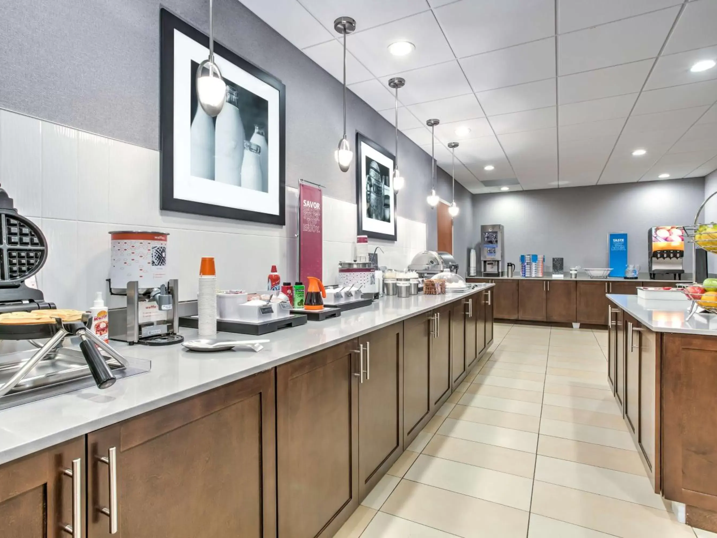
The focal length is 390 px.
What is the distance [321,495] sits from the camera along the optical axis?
151cm

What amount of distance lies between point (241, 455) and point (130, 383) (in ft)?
1.22

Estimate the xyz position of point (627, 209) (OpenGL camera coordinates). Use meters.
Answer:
(5.12, 1.14, -7.56)

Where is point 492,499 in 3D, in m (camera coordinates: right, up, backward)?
(0.67, -1.16, -1.98)

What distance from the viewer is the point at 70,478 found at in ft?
2.43

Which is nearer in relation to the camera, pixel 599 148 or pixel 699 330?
pixel 699 330

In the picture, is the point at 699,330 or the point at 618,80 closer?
the point at 699,330

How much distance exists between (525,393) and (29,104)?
3842mm

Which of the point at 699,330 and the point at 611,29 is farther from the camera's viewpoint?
the point at 611,29

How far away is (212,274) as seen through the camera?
1.60 metres

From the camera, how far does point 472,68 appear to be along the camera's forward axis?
3.16m

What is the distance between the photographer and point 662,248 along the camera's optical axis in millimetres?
6544

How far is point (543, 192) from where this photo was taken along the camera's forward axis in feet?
27.0

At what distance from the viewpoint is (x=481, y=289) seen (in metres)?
4.42

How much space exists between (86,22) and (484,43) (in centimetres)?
241

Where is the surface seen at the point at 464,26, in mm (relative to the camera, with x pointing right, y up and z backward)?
(698, 1594, -2599)

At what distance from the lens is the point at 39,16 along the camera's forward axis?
1.38 metres

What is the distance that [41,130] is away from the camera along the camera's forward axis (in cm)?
139

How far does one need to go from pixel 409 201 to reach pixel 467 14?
99.4 inches

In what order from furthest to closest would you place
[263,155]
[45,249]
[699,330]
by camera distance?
[263,155]
[699,330]
[45,249]

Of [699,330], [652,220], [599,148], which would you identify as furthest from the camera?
[652,220]

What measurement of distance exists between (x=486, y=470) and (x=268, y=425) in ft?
5.23

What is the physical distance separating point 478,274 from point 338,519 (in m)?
7.19
